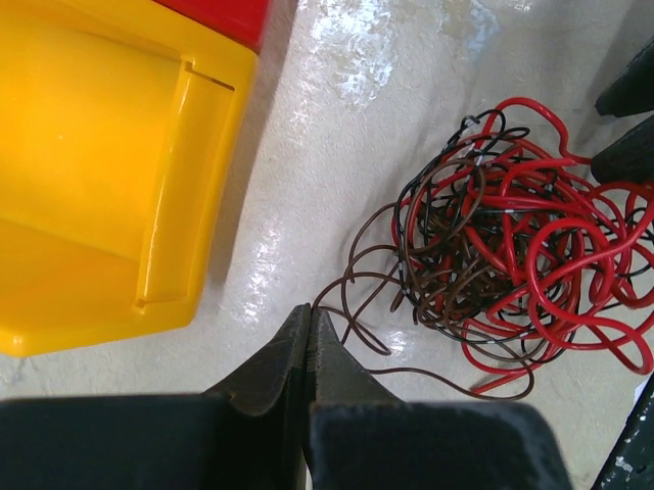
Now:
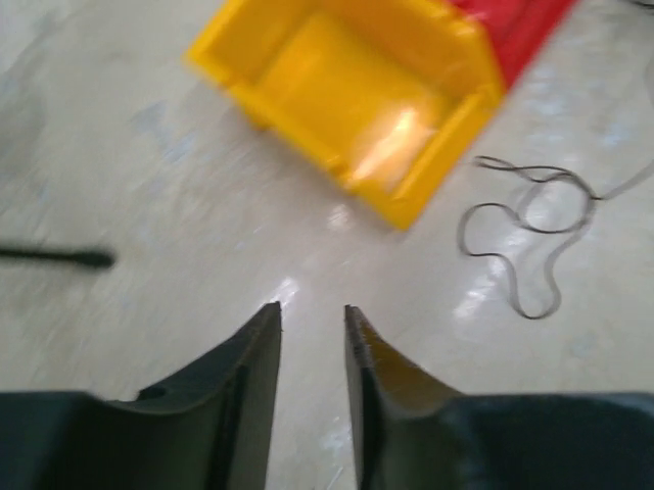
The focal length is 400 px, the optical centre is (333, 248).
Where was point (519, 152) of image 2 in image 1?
[340, 110]
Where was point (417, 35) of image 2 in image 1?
out of view
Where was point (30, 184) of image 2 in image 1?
out of view
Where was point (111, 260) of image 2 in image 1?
out of view
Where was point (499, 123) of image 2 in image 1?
[290, 71]
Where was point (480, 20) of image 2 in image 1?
out of view
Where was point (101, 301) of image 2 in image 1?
out of view
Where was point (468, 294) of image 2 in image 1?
hidden
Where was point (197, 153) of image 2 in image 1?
out of view
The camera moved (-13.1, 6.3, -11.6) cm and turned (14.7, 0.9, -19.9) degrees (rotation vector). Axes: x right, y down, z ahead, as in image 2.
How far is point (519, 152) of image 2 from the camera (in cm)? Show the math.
In image 1: (340, 110)
Lens distortion: small
With the camera's turn undone = (340, 110) rotated by (-14.7, -0.9, 19.9) degrees = (361, 225)
Disparity in x = 361 - 519 = -158 px
Pixels from centre = 361 - 333 = 28 px
Depth = (focal length * move right - pixels from centre * move ahead) / disparity = (400 * (-13.1) - 28 * (-11.6)) / (-158) = (-5240 - (-324.8)) / (-158) = -4915.2 / (-158) = 31.1 cm
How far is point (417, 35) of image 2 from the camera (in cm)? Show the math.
In image 1: out of view, so can't triangulate
Estimated depth ~ 25.9 cm
